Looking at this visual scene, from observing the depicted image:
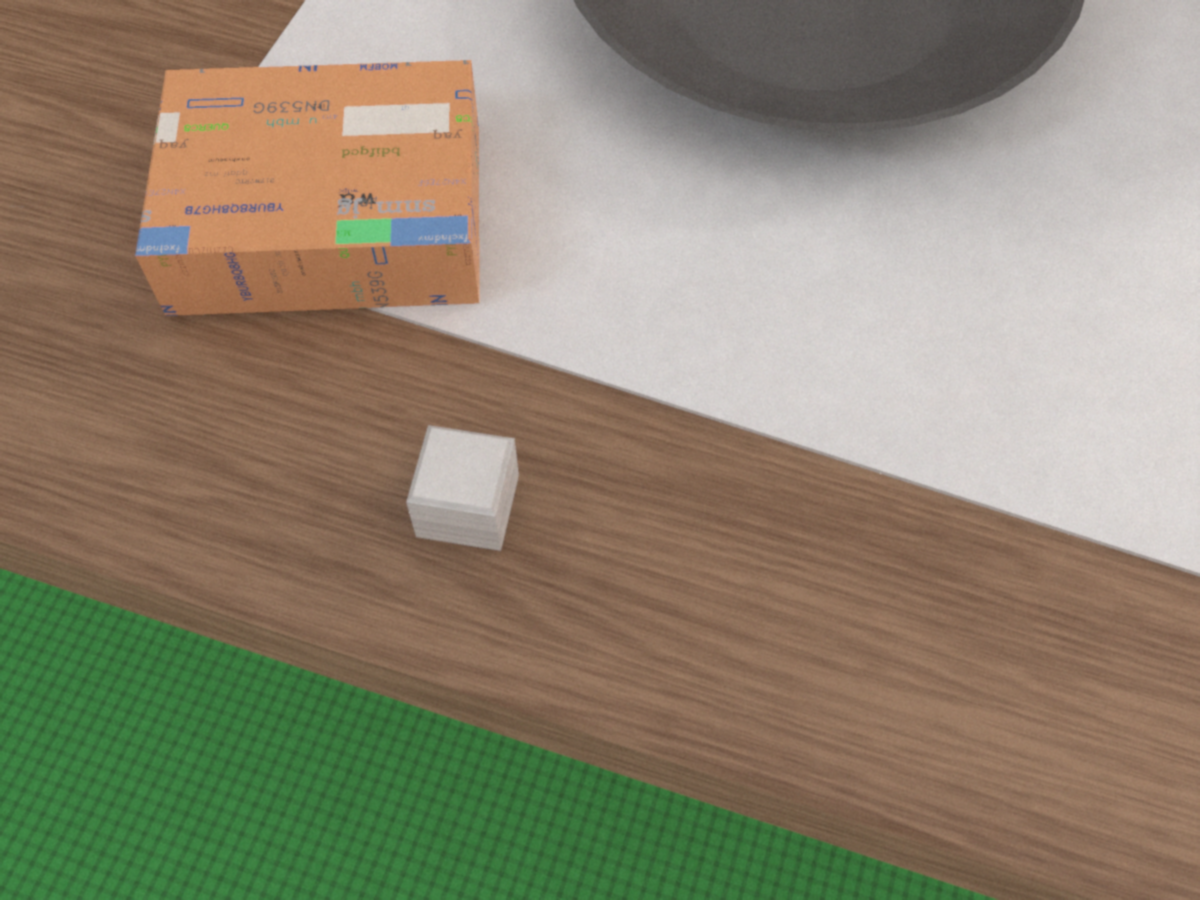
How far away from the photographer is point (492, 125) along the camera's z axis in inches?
15.16

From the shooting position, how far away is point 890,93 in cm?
38.0

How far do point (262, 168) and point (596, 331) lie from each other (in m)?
0.099

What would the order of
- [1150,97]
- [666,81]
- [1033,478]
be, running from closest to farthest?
[1033,478], [666,81], [1150,97]

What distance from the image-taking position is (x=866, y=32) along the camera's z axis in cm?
39.9

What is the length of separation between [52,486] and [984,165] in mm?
275

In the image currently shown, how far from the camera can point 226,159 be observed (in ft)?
1.120

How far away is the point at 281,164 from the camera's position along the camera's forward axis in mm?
341

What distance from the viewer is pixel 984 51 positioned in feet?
1.259

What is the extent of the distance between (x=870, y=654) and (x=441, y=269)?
147 millimetres

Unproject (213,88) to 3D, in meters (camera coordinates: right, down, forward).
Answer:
(-0.107, -0.100, 0.354)

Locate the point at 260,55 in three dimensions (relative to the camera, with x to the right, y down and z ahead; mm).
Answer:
(-107, -124, 401)

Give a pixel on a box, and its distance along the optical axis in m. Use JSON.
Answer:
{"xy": [313, 188], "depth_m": 0.336}

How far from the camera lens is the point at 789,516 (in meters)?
0.322

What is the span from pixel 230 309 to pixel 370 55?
103mm

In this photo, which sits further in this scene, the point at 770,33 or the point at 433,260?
the point at 770,33

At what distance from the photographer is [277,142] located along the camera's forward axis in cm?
34.4

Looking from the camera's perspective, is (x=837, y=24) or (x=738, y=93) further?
(x=837, y=24)
